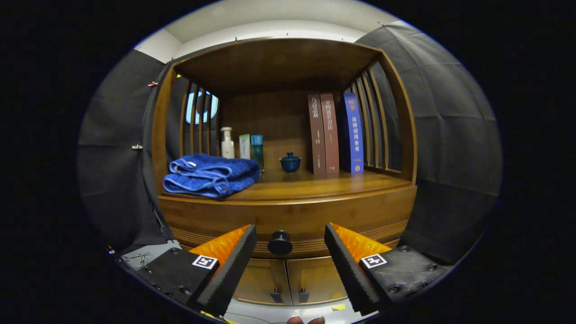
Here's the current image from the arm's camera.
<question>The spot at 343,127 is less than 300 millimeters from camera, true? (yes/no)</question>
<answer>no</answer>
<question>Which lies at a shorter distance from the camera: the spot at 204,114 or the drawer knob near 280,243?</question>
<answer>the drawer knob near 280,243</answer>
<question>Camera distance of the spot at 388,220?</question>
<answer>219 millimeters</answer>
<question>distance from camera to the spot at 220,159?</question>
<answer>332 millimeters</answer>
